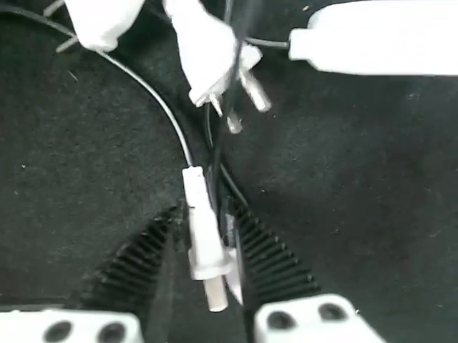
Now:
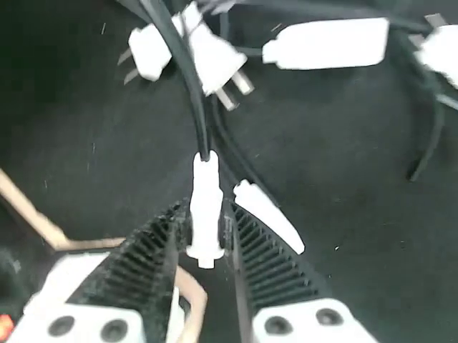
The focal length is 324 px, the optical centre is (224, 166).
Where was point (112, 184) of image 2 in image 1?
[51, 222]
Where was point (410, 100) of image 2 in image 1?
out of view
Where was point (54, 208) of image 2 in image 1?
out of view
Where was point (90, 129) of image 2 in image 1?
[17, 143]
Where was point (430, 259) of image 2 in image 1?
out of view
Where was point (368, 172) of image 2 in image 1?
[414, 225]
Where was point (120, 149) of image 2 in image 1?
[63, 174]
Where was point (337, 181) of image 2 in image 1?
[370, 235]
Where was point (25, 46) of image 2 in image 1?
out of view
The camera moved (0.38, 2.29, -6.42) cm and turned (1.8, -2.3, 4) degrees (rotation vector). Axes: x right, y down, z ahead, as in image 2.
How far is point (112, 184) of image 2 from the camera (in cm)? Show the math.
Same point in image 1: (51, 222)
Lens distortion: small
Without the rotation = (51, 222) rotated by (-1.8, 2.3, -4) degrees = (71, 243)
Disparity in y = 243 - 184 = 59 px
Pixels from centre = 243 - 166 = 77 px
Depth = (focal length * move down - pixels from centre * move ahead) / disparity = (324 * 2.29 - 77 * (-6.42)) / 59 = (741.96 - (-494.34)) / 59 = 1236.3 / 59 = 21.0 cm
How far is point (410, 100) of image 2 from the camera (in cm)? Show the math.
Same point in image 1: out of view, so can't triangulate
Estimated depth ~ 20.4 cm
